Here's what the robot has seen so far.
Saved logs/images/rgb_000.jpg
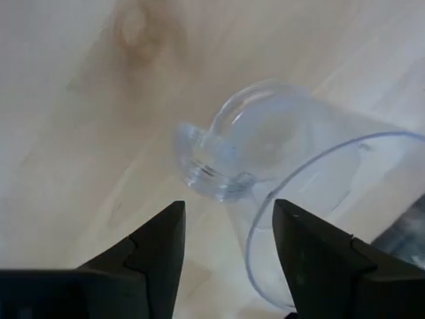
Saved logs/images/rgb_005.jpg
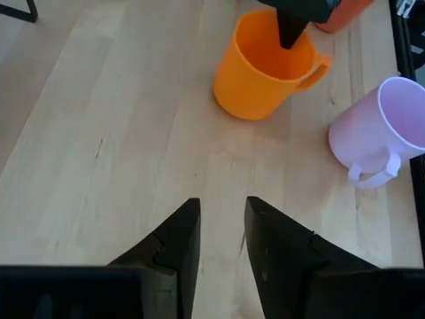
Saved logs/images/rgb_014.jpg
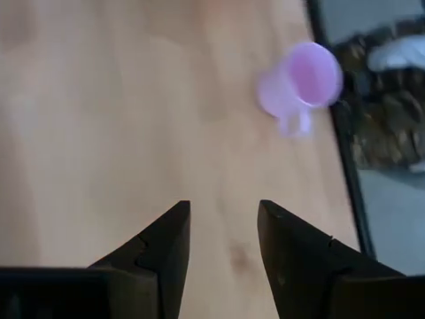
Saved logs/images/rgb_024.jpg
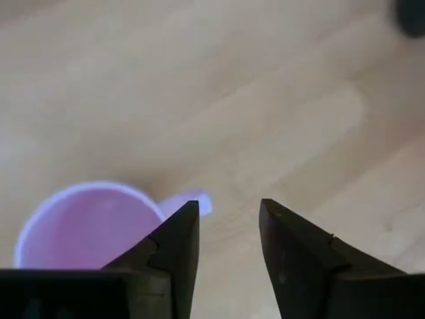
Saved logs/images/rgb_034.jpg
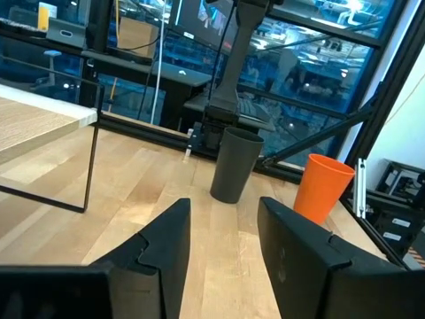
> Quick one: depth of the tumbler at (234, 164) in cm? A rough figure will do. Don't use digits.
fifty-three centimetres
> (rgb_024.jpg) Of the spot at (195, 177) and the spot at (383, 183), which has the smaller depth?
the spot at (195, 177)
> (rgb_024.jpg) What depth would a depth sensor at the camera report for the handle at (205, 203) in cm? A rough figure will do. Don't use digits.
twenty-seven centimetres
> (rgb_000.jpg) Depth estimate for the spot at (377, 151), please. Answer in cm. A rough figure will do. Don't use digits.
twenty centimetres
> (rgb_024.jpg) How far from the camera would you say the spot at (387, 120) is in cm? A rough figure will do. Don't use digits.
thirty-three centimetres
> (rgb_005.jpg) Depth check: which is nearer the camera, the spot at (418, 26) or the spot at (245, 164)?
the spot at (245, 164)
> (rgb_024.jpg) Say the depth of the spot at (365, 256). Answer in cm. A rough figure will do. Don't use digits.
six centimetres
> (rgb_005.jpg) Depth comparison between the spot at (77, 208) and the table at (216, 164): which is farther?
the table at (216, 164)
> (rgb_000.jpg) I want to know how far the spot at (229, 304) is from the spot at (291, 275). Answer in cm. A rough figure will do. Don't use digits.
nineteen centimetres
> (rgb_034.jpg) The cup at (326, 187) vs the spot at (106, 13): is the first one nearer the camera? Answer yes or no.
yes
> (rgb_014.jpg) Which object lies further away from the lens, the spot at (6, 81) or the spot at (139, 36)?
the spot at (139, 36)
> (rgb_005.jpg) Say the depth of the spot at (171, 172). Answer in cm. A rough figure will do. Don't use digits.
thirty-one centimetres
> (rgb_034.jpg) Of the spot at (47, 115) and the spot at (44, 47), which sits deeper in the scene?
the spot at (44, 47)
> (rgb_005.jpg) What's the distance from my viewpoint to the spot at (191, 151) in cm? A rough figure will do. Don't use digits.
thirty-two centimetres
